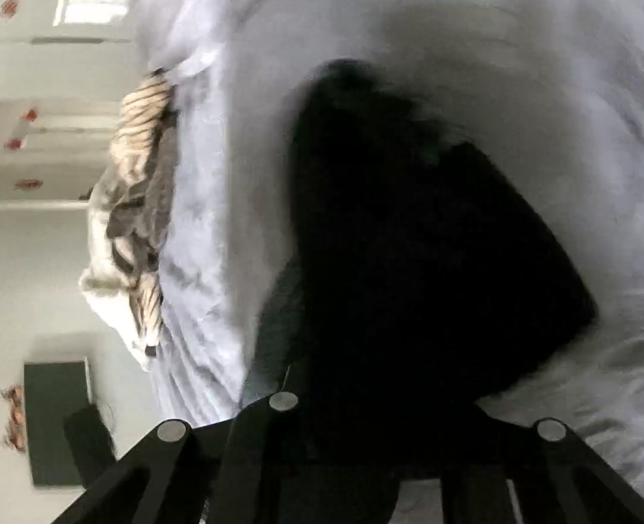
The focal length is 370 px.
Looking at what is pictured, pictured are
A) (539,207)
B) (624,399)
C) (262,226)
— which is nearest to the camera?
(624,399)

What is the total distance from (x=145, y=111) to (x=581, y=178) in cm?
64.7

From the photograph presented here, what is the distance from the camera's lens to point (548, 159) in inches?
3.59

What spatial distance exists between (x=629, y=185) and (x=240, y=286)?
280 mm

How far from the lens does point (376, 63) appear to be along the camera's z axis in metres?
0.152

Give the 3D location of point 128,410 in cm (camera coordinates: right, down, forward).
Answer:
(-100.3, 76.6, 158.6)

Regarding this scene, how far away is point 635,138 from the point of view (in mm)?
66

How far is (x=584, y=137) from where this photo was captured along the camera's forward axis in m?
0.080

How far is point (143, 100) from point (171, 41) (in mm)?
137

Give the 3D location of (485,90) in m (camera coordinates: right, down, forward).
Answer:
(0.055, -0.058, 0.106)

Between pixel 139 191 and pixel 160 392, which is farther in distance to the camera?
pixel 160 392

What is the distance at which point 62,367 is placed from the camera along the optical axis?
153.6 centimetres

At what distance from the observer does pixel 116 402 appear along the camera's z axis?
1.582m

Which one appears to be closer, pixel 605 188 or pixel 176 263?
pixel 605 188

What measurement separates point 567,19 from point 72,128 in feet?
11.263

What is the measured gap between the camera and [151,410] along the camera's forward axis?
1639 millimetres

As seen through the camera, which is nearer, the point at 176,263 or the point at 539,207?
the point at 539,207

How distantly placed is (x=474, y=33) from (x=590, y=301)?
0.100 metres

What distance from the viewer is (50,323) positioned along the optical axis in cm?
164.3

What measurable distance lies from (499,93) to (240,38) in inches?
11.86

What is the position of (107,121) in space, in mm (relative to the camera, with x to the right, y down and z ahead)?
(-1850, -1131, 2551)

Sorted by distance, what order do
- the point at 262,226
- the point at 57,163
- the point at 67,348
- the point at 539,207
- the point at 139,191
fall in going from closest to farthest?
the point at 539,207, the point at 262,226, the point at 139,191, the point at 67,348, the point at 57,163

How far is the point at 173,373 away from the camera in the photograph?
24.64 inches
